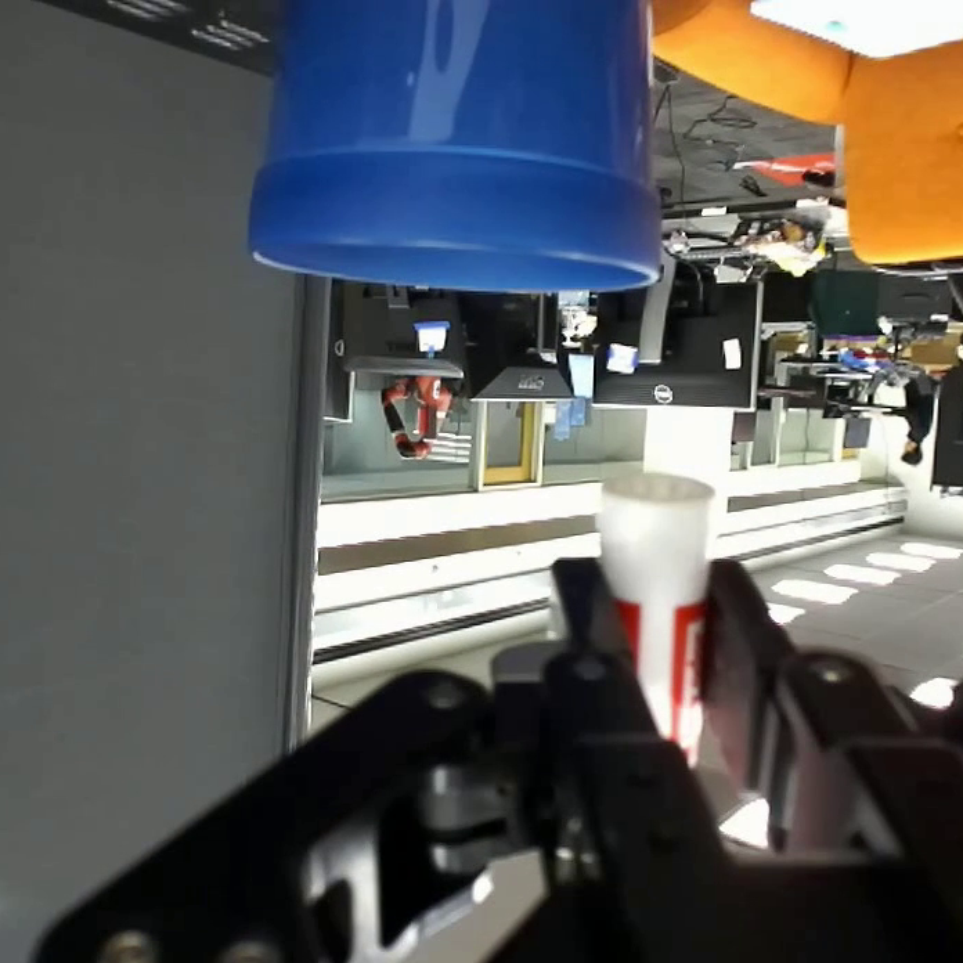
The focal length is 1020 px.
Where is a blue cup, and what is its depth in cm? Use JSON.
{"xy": [457, 161], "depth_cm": 17.8}
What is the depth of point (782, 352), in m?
7.397
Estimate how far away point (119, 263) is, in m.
0.611
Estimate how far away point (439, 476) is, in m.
6.172
